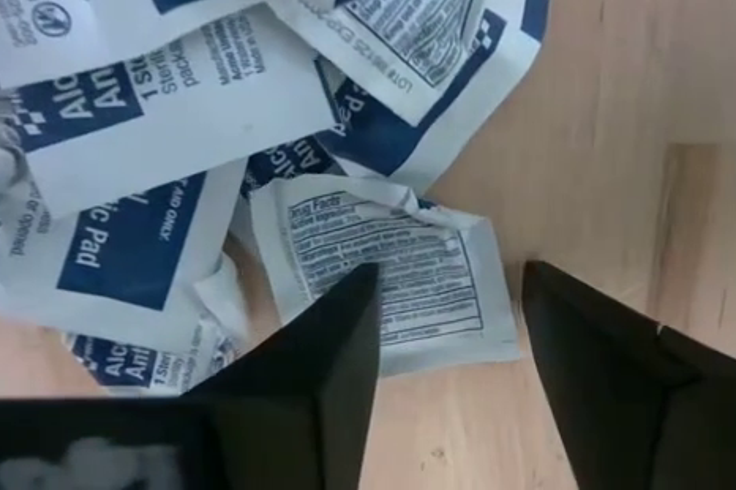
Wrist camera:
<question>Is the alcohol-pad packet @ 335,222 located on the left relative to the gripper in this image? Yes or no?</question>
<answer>yes</answer>
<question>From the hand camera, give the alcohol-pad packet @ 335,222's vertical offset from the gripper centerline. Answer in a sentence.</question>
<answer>Go 0.8 in up.</answer>
